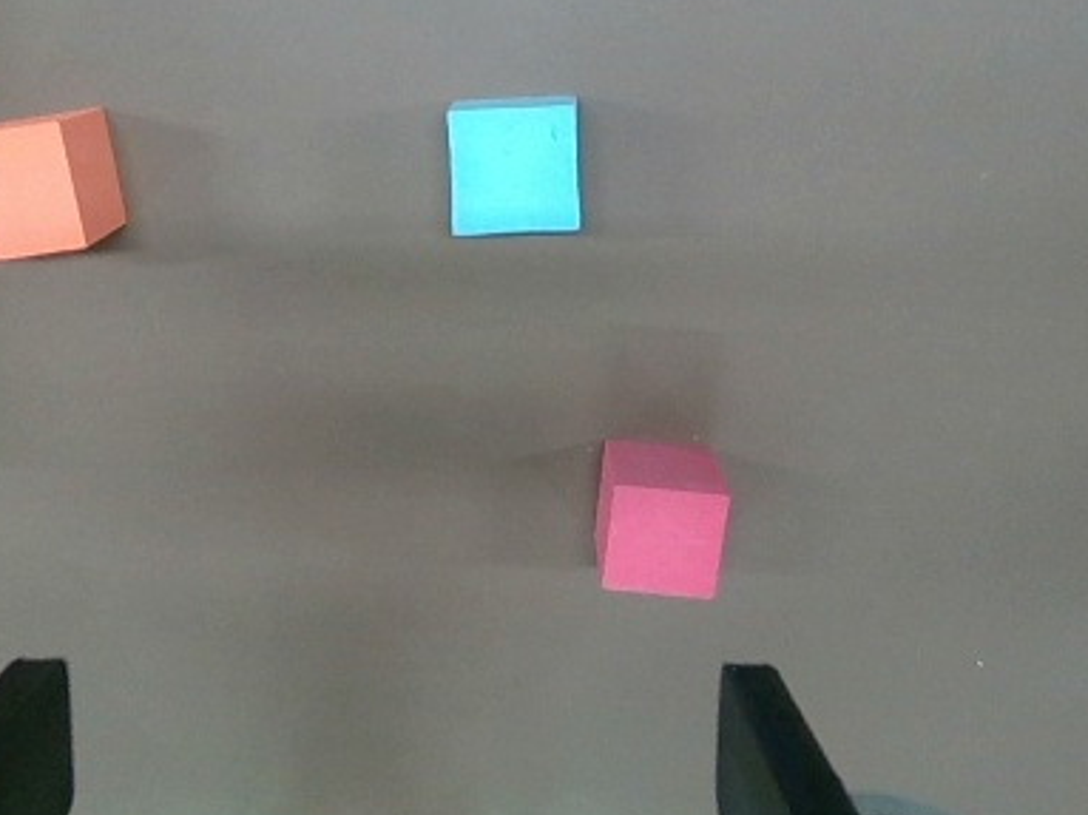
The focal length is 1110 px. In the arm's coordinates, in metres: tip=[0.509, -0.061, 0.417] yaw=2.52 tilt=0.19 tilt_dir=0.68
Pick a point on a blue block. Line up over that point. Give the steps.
Blue block: pixel (512, 149)
Going straight down, the gripper lands at: (485, 194)
Offset right in the image ≈ 0.013 m
Offset up in the image ≈ 0.020 m
Image right, in the arm's axes = (cos(yaw), sin(yaw)) = (cos(2.52), sin(2.52)) = (-0.813, 0.582)
Image up, in the arm's axes = (-sin(yaw), cos(yaw)) = (-0.582, -0.813)
Move = offset right · image right + offset up · image up = 0.013 · (-0.813, 0.582) + 0.020 · (-0.582, -0.813) = (-0.022, -0.009) m
Goal = tip + move = (0.509, -0.061) + (-0.022, -0.009) = (0.487, -0.070) m
Length of the move = √((-0.022)² + (-0.009)²) = 0.024 m
Lined up to begin with (within 0.02 m)? 0.024 ≥ 0.02, so no
